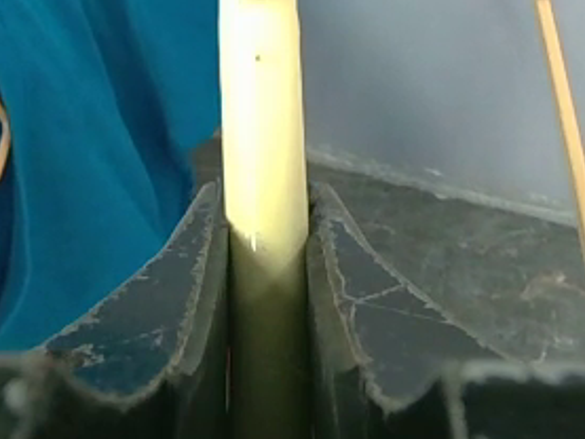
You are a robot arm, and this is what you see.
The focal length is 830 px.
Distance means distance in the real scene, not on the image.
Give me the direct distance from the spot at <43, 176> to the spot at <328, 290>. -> From the spot at <43, 176> to the spot at <328, 290> it is 242 mm.
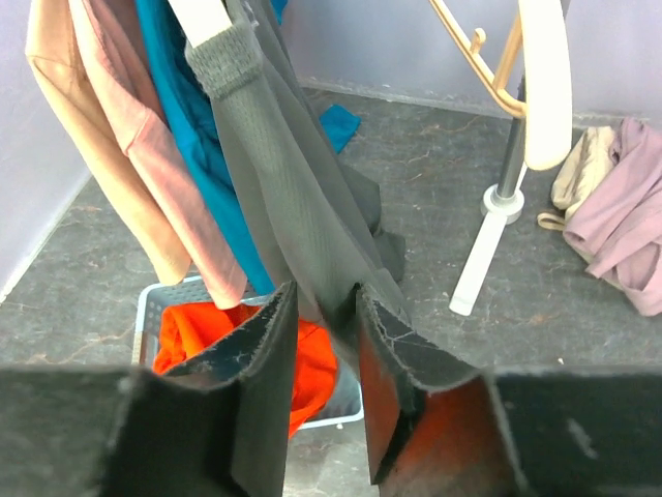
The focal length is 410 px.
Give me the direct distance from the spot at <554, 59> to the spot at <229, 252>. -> From the spot at <554, 59> to the spot at <229, 252> it is 301 mm.
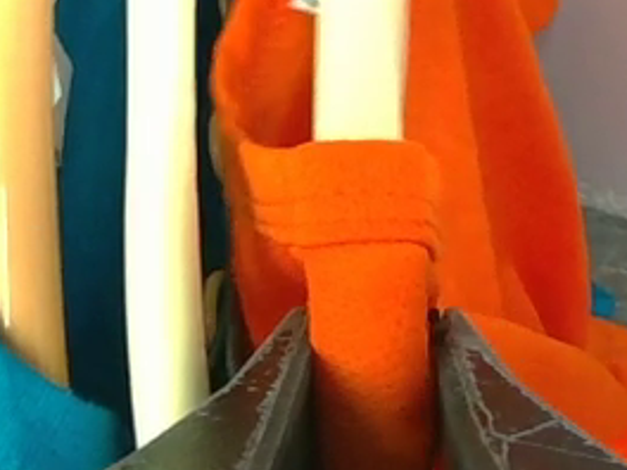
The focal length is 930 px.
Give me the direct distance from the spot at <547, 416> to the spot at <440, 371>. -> From the spot at <547, 416> to the spot at <440, 371> it is 27 mm.
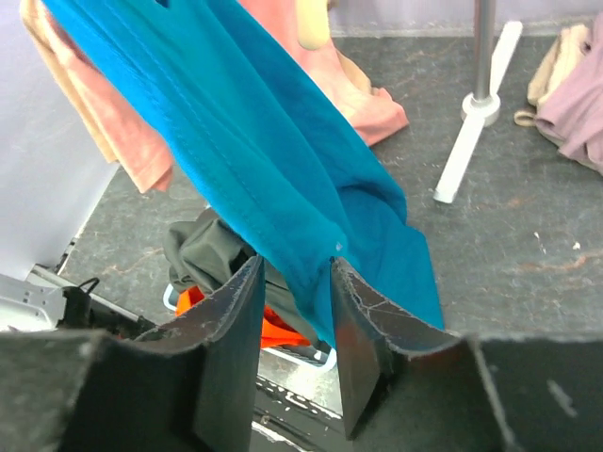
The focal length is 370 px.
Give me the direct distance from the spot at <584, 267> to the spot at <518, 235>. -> From the spot at <584, 267> to the spot at <518, 235> it is 85 mm.
